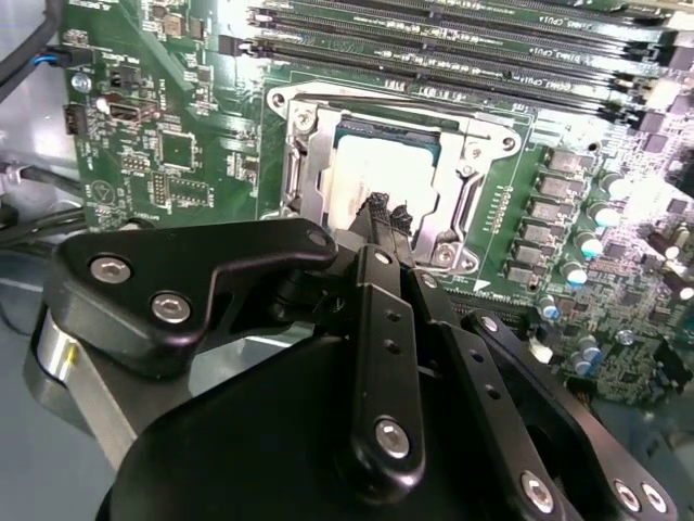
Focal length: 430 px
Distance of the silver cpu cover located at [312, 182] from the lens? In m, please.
0.183 meters.
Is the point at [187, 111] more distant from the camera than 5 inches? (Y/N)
Y.
